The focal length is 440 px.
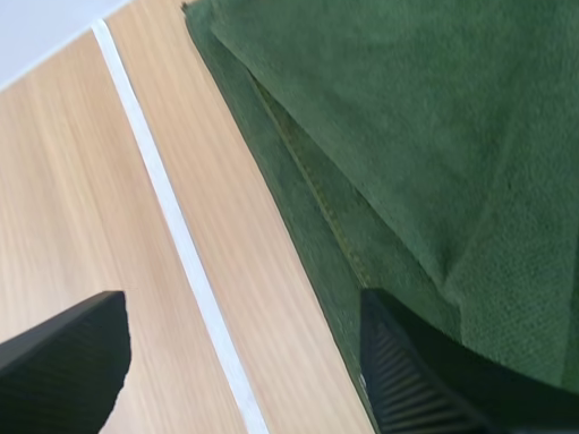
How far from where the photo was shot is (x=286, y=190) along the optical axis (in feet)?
0.856

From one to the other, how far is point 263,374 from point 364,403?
0.192ft

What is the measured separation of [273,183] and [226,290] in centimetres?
7.1

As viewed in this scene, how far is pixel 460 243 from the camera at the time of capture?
0.217 metres

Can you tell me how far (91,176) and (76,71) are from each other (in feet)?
0.276

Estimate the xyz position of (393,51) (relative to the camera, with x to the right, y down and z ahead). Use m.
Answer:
(0.058, -0.093, 0.242)

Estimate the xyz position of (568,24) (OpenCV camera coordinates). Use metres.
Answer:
(0.138, -0.095, 0.211)

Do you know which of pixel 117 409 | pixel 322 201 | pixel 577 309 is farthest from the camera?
pixel 117 409

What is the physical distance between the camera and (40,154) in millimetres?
325

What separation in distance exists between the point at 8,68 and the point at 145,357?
242 mm

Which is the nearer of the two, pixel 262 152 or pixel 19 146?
pixel 262 152

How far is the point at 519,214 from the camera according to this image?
0.205 metres

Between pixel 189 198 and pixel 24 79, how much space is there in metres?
0.181

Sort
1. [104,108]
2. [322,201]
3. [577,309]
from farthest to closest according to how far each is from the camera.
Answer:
[104,108] > [322,201] > [577,309]

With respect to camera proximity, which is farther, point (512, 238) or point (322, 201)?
point (322, 201)

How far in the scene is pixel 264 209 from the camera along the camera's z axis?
267 millimetres

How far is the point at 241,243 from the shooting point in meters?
0.268

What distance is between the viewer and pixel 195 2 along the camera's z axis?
29.5 cm

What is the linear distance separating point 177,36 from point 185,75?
0.101ft

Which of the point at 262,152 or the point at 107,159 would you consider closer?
the point at 262,152

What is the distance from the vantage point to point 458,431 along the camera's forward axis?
6.2cm

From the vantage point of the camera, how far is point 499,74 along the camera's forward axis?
8.73 inches

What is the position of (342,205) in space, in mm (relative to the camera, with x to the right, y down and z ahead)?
(29, -6, 244)
